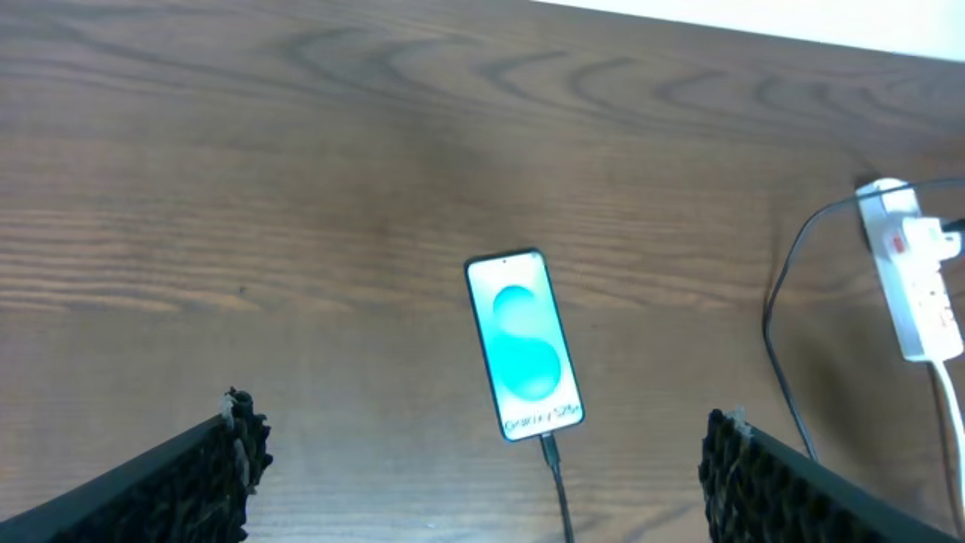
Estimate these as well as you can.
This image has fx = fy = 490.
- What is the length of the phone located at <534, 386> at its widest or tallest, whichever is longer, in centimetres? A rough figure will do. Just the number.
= 16
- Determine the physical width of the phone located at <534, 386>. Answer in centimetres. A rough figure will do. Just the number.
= 7
